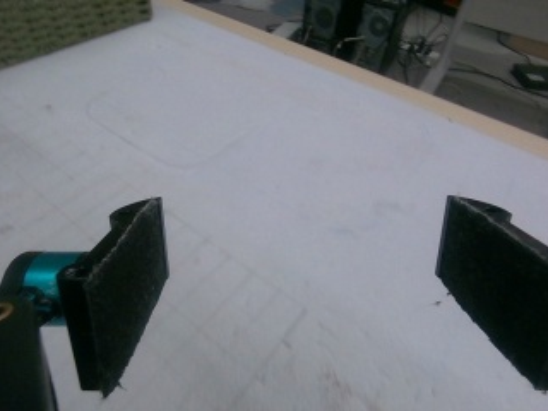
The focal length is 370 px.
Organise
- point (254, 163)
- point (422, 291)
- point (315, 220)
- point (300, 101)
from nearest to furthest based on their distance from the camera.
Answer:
1. point (422, 291)
2. point (315, 220)
3. point (254, 163)
4. point (300, 101)

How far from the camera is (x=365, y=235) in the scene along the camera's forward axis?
0.26 metres

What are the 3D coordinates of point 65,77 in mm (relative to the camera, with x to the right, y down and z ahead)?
(-212, -130, 371)

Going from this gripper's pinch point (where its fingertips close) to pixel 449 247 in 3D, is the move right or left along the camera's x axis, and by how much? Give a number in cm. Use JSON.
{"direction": "right", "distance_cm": 4.2}

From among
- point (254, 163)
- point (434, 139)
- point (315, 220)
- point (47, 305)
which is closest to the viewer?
point (47, 305)

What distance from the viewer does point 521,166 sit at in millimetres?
331

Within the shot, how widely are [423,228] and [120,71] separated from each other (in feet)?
1.10

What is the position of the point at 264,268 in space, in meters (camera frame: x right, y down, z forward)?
(-0.006, 0.039, 0.235)

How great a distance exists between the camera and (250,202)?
0.895 ft

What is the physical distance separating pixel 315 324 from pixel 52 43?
16.02 inches

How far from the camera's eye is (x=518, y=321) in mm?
75

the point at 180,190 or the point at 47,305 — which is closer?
the point at 47,305

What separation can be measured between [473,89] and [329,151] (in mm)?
1807

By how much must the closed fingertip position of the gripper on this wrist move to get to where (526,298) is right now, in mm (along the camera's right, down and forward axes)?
(43, 12, -39)

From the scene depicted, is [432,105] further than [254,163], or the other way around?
[432,105]

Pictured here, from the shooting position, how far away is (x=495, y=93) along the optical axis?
5.904 ft

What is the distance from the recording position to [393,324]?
217 millimetres

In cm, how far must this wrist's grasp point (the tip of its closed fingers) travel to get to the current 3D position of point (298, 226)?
15.0

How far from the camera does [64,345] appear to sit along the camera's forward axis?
192 millimetres

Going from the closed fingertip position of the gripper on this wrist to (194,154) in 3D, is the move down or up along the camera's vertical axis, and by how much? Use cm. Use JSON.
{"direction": "up", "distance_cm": 4.8}

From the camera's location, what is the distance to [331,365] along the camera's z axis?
198 mm

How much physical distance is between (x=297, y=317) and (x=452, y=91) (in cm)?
186.9

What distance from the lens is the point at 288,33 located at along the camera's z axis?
66.71 inches

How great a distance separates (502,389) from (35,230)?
11.46 inches

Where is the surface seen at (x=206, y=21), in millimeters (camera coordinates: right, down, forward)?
(-93, -254, 508)

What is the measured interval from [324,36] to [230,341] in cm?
163.4
